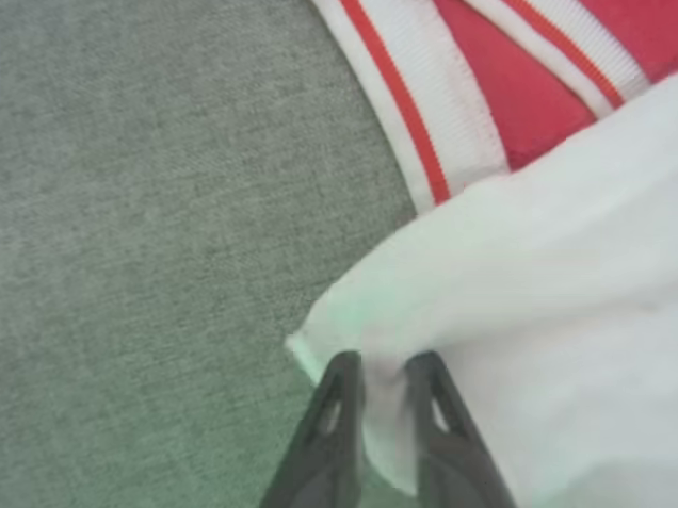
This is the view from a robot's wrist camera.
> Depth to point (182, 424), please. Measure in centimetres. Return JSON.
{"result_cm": 11.5}
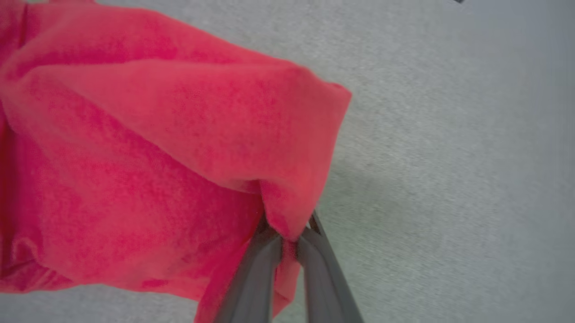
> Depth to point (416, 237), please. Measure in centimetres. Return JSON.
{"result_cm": 16.1}
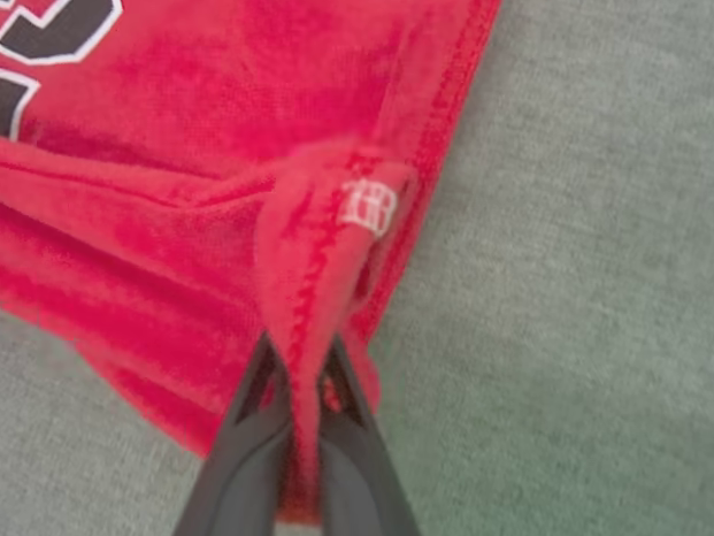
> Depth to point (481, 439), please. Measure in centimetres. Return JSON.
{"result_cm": 13.6}
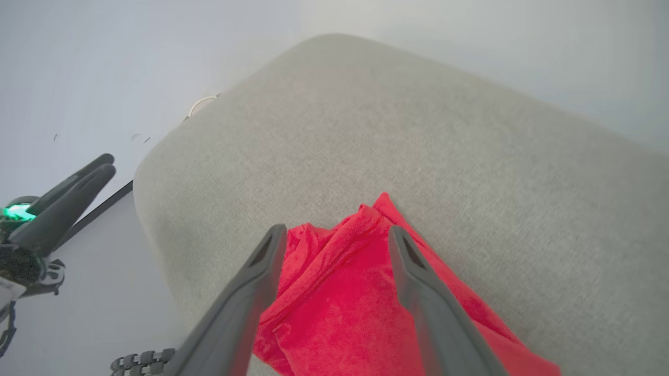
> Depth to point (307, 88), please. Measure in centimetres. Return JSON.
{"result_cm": 42.9}
